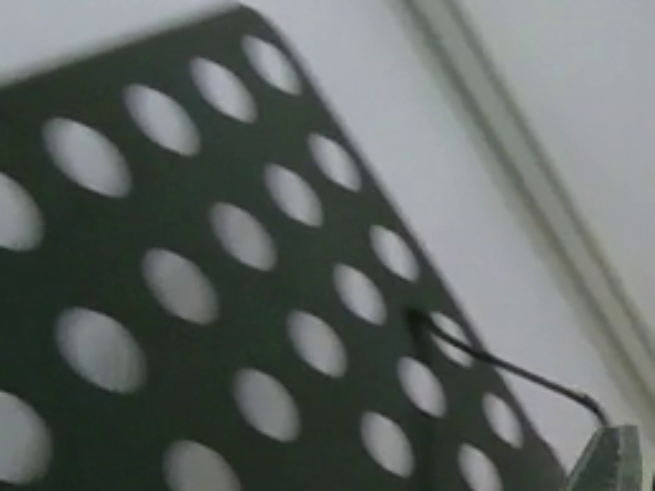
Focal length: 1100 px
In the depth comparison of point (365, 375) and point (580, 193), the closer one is point (365, 375).
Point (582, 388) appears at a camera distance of 28.2 in.
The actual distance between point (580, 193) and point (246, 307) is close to 16.2 in.
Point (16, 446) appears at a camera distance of 10.5 in.
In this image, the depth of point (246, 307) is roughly 14.2 in.
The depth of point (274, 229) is 15.5 in.
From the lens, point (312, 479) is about 13.5 in away.
